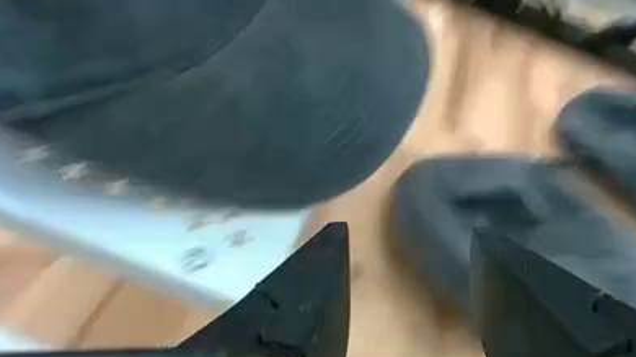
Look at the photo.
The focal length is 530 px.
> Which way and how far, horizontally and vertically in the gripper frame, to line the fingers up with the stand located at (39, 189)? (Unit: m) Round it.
The gripper should go 0.13 metres to the left and 0.02 metres down.
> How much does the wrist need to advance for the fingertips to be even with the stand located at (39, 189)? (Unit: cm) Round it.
Around 8 centimetres forward.
